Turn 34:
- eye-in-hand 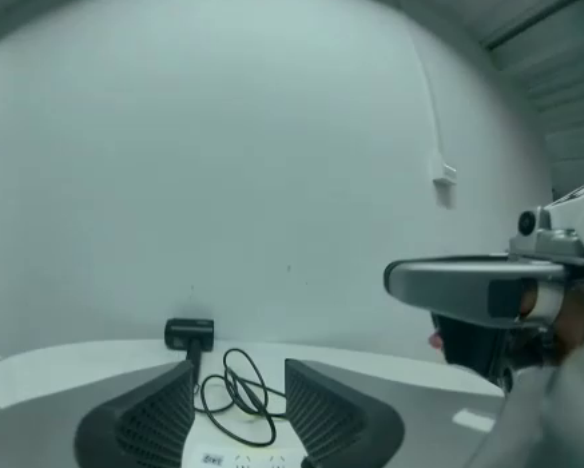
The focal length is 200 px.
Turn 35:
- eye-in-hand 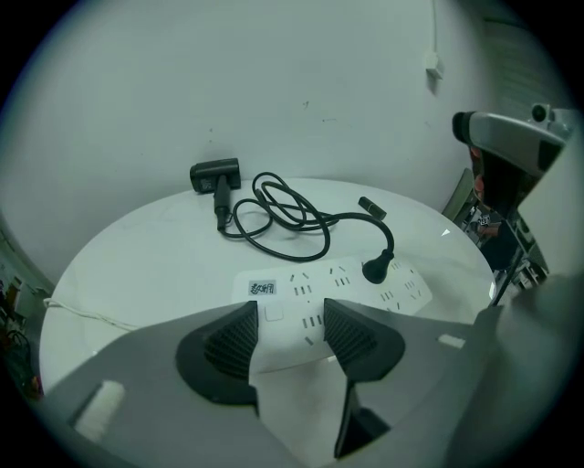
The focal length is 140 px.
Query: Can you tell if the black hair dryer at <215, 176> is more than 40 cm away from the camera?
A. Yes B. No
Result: B
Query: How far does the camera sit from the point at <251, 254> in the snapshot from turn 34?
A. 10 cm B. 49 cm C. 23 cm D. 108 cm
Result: B
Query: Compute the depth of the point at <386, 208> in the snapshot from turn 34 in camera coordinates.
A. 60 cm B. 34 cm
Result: A
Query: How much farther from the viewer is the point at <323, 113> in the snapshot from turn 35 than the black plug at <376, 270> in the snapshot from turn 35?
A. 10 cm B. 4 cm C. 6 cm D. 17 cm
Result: D
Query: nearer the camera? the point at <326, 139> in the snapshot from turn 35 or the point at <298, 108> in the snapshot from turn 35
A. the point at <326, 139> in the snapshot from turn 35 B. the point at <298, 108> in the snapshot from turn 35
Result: B
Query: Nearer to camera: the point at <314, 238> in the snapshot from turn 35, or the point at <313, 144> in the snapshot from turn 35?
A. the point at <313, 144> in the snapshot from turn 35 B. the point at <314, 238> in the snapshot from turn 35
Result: B
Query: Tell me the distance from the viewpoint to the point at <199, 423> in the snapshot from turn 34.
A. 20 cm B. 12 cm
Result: A
